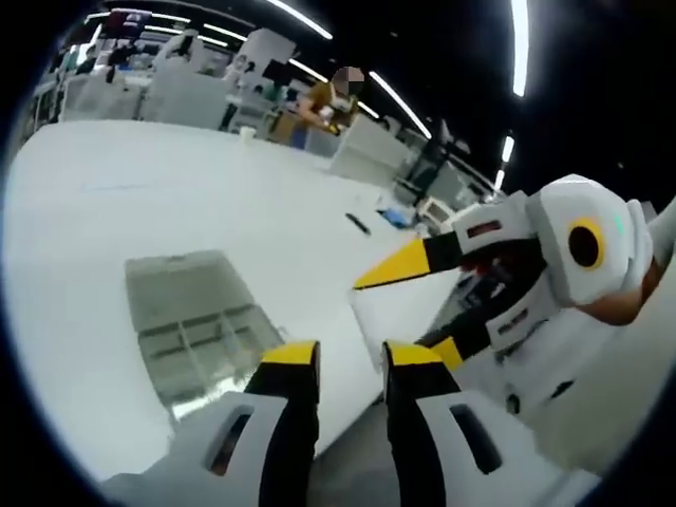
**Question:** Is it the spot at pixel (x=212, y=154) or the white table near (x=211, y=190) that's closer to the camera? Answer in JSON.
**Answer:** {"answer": "white table near (x=211, y=190)"}

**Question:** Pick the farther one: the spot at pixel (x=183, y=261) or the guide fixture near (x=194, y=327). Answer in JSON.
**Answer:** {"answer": "spot at pixel (x=183, y=261)"}

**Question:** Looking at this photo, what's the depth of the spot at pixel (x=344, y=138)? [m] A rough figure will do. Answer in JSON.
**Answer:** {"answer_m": 1.06}

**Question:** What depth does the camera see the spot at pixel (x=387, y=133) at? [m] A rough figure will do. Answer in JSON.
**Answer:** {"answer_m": 1.27}

